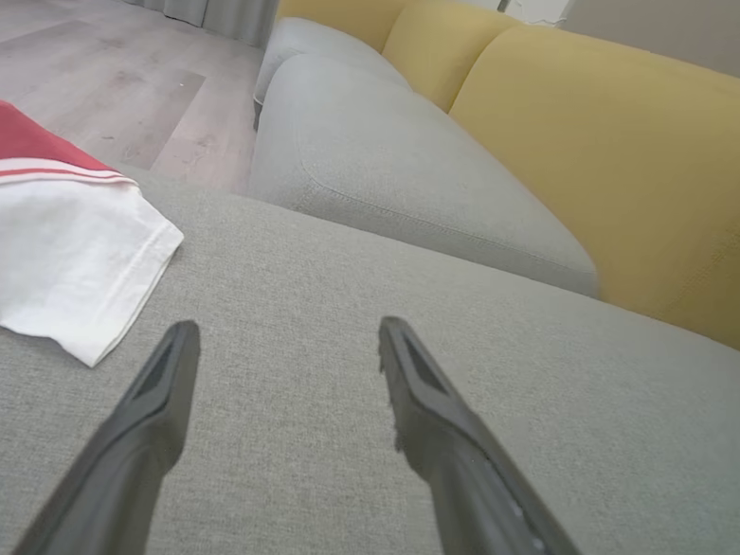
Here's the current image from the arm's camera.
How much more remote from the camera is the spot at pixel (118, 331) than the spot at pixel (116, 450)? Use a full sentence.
In this image, the spot at pixel (118, 331) is behind the spot at pixel (116, 450) by roughly 0.156 m.
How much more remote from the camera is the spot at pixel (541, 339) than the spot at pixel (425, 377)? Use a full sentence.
In this image, the spot at pixel (541, 339) is behind the spot at pixel (425, 377) by roughly 0.318 m.
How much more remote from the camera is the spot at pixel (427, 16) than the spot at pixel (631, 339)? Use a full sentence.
In this image, the spot at pixel (427, 16) is behind the spot at pixel (631, 339) by roughly 1.670 m.
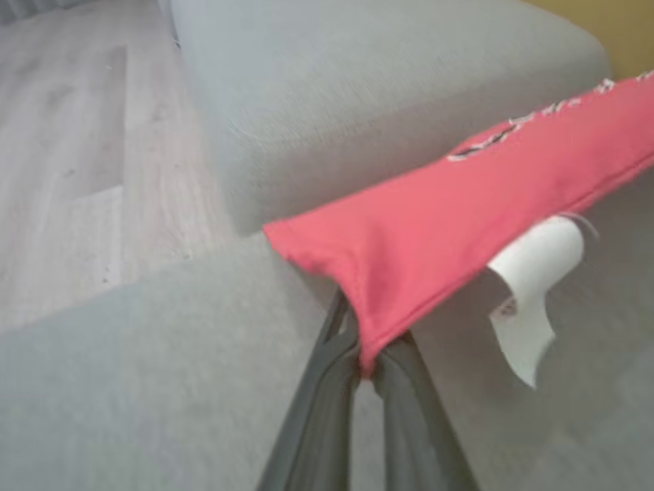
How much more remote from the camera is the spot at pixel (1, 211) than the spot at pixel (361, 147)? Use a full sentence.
In this image, the spot at pixel (1, 211) is behind the spot at pixel (361, 147) by roughly 0.584 m.
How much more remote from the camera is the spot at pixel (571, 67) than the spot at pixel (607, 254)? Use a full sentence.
In this image, the spot at pixel (571, 67) is behind the spot at pixel (607, 254) by roughly 0.266 m.
